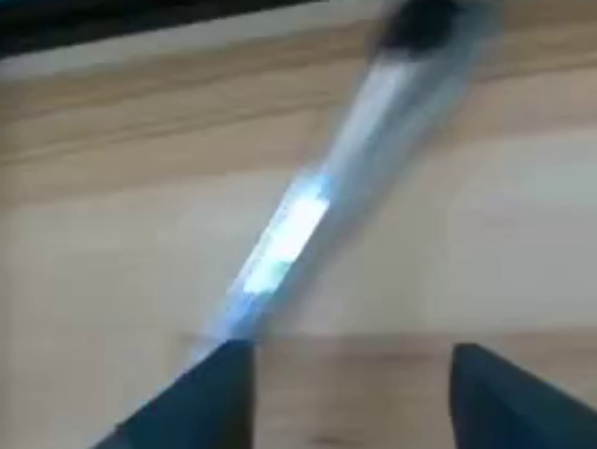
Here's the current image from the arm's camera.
- Say the depth of the blurred silvery utensil at [317, 208]. Use cm. Use a full sentence.
- Seen from the camera, the blurred silvery utensil at [317, 208] lies at a depth of 15 cm.
- Now find how far the surface at [496, 240] is from the surface at [509, 404]. Use cm. Reply in plain English.
- Straight-line distance, the surface at [509, 404] to the surface at [496, 240]: 7 cm.
- Which is further into the scene, the surface at [31, 417] or the surface at [46, 48]? Use a full sentence.
- Comparing how far the surface at [31, 417] and the surface at [46, 48] are from the camera, the farther is the surface at [46, 48].
- Estimate depth: the surface at [496, 240]. Use cm. Use a full sentence.
- From the look of it, the surface at [496, 240] is 14 cm from the camera.
- How far is the surface at [177, 80] from where the picture was taken (cm)? Use a full sentence.
- The surface at [177, 80] lies at roughly 17 cm from the camera.
- Is it more than 6.6 cm from the camera to the surface at [509, 404]? Answer yes or no.
- yes
